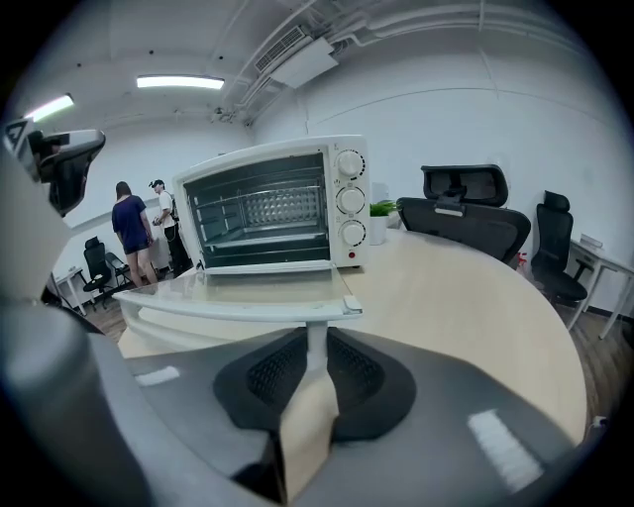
The spot at (381, 266) or the spot at (243, 134): which one is farther away from the camera? Tell me briefly.
=> The spot at (243, 134) is further away.
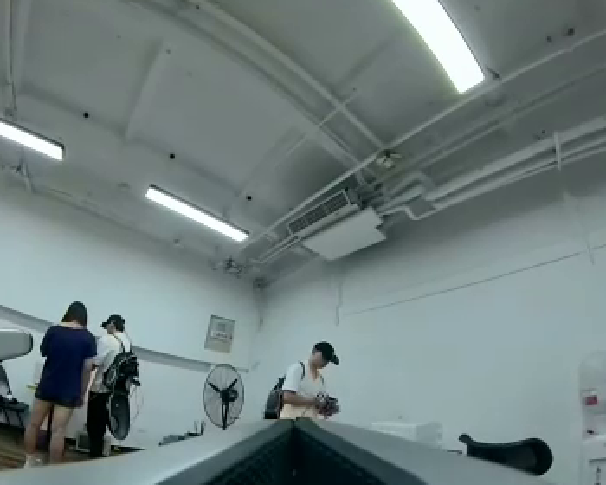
The spot at (64, 187) or the spot at (471, 212): which one is farther away from the camera? Tell me briefly.
=> The spot at (64, 187) is further away.
